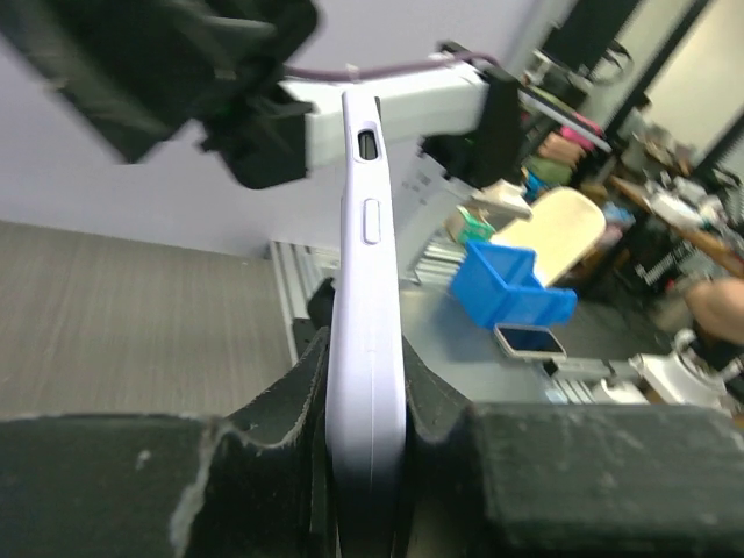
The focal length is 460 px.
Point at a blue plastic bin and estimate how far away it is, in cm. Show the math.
Pixel: (494, 284)
Edge pixels: (452, 279), (576, 301)
Span in the image = √((576 - 452)² + (301 - 279)²) = 126 px
True span ≈ 25.4 cm
Depth = focal length × true span / span in the image = 460 × 25.4 / 126 = 92.7 cm
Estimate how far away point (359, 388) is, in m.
0.075
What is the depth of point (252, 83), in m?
0.296
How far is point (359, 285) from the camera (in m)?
0.090
